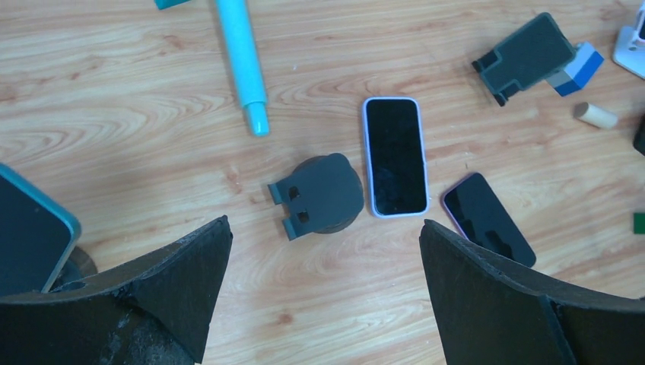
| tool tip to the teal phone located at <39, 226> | 197 mm. |
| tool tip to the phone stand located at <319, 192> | 205 mm. |
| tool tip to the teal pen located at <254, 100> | 259 mm. |
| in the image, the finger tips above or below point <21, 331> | Above. |
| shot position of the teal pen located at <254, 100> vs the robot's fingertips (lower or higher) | Higher. |
